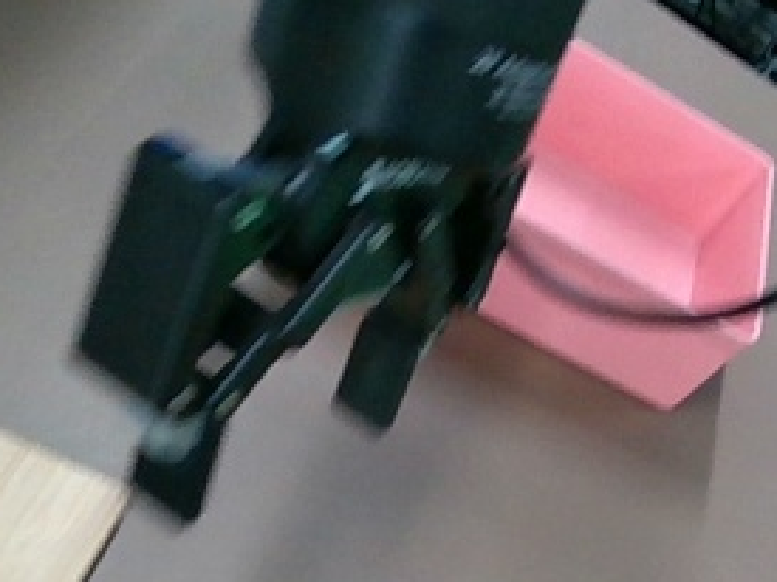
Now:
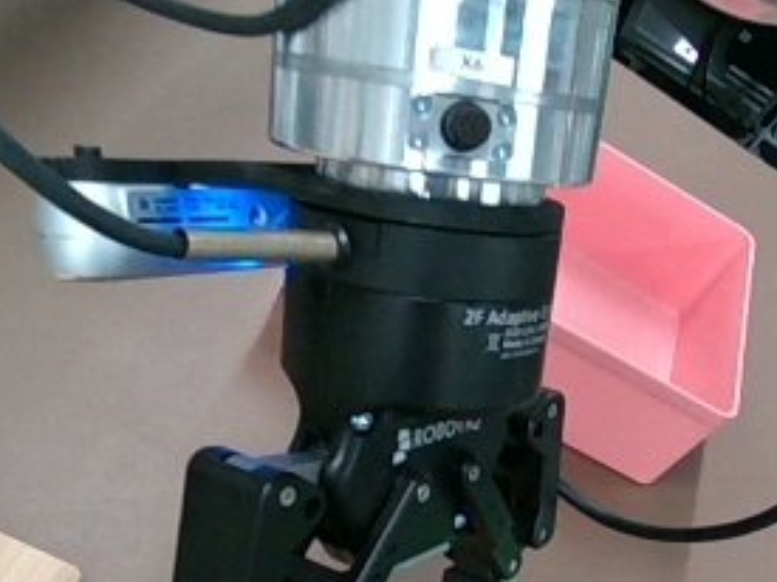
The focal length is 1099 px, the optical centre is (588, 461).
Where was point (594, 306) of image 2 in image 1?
[610, 230]
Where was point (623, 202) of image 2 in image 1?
[635, 125]
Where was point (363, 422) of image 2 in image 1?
moved
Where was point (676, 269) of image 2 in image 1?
[695, 197]
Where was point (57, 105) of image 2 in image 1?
[80, 36]
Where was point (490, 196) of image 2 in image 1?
moved
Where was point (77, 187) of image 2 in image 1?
moved
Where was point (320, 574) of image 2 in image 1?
moved
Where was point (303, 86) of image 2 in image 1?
moved
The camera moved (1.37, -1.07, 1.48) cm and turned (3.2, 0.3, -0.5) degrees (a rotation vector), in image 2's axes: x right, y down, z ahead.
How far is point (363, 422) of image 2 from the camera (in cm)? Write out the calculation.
Match in image 1: it moved, so can't triangulate
Estimated depth ~ 31.1 cm
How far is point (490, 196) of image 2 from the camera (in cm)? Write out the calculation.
Match in image 1: it moved, so can't triangulate
Estimated depth ~ 30.1 cm
